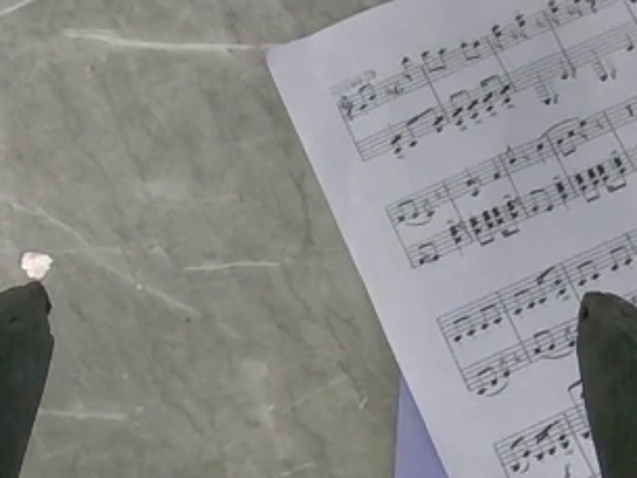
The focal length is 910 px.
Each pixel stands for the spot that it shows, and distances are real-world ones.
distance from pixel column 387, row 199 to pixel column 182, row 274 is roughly 0.072 metres
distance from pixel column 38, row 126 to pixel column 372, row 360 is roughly 0.138 metres
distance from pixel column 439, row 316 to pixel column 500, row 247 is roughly 0.030 metres
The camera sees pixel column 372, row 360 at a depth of 0.295 metres.
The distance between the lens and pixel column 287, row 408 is 0.293 metres.
